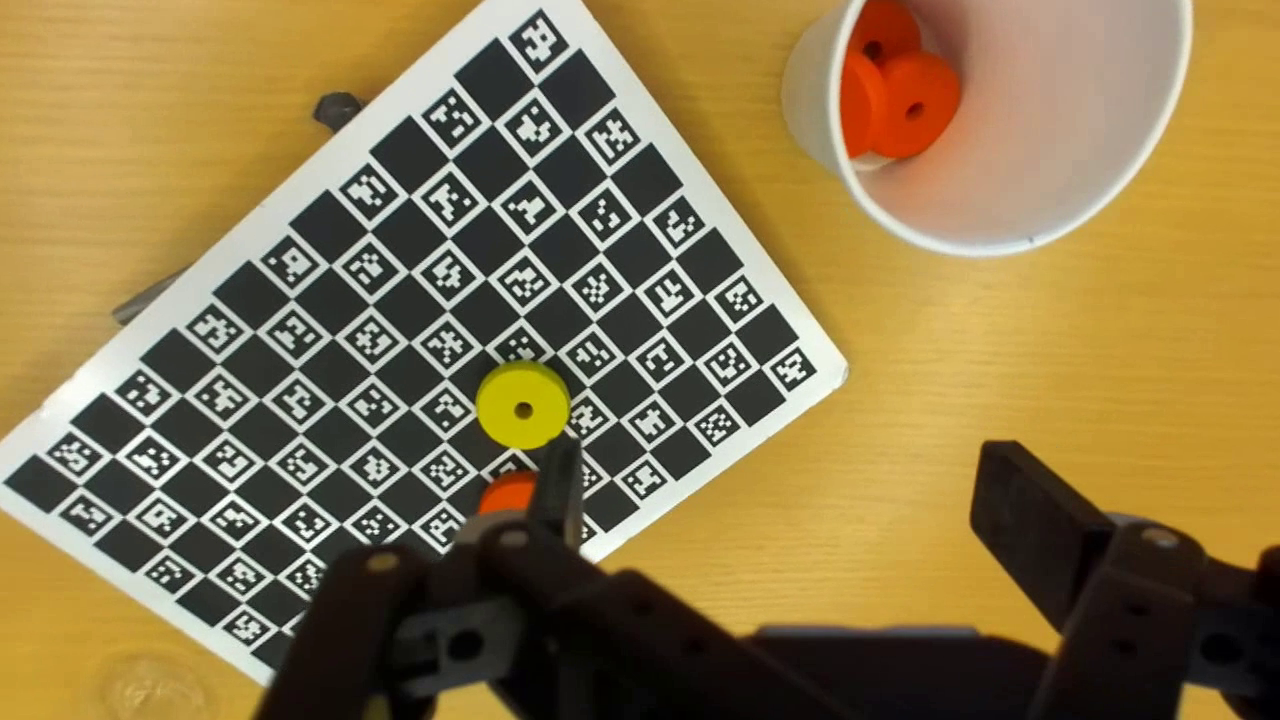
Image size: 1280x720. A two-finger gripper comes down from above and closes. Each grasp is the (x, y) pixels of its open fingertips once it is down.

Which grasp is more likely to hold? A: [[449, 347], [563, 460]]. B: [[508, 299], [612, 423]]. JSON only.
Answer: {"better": "A", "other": "slips"}

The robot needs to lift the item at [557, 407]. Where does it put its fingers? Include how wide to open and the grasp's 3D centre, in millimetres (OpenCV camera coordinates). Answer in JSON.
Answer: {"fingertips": [[451, 390], [594, 403]], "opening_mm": 57, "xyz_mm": [-48, 13, 296]}

